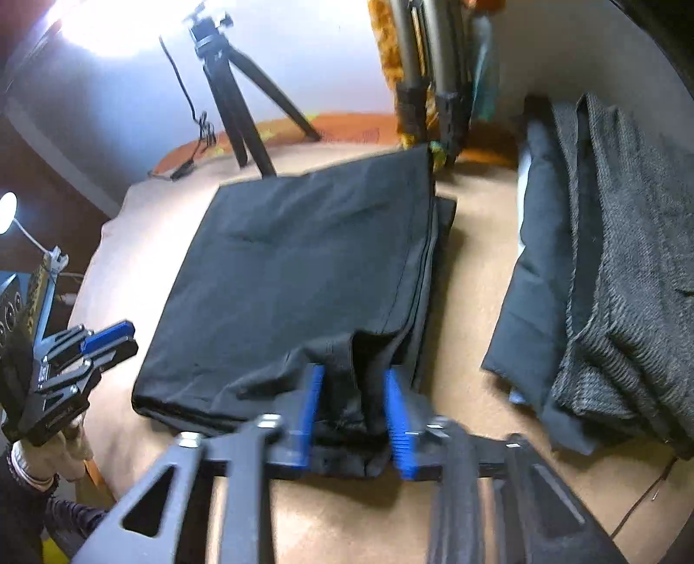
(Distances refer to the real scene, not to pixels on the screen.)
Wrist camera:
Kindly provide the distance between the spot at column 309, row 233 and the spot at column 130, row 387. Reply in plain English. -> roughly 26.9 centimetres
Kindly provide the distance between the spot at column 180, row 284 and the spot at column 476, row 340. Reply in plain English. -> roughly 25.1 centimetres
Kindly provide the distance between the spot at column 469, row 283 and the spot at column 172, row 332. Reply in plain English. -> roughly 23.2 centimetres
